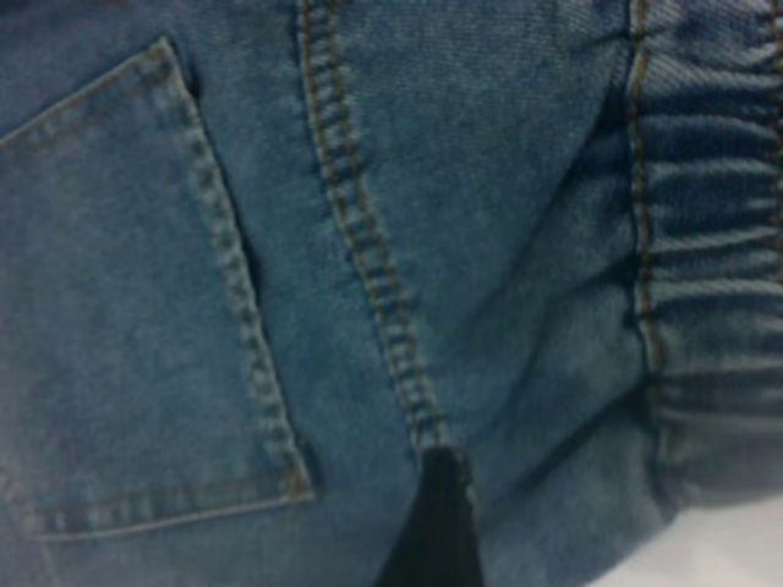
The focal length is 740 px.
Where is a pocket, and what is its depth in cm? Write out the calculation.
Position in the image: (144, 415)
Edge pixels: (47, 109), (167, 523)
Apparent size = sqrt((167 - 47)^2 + (523 - 109)^2) = 431 px
Real size ≈ 11.7 cm
Distance = focal length * real size / apparent size = 740 * 11.7 / 431 = 20.1 cm
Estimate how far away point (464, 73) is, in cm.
14.6
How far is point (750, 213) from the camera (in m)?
0.127
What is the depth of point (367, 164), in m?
0.158
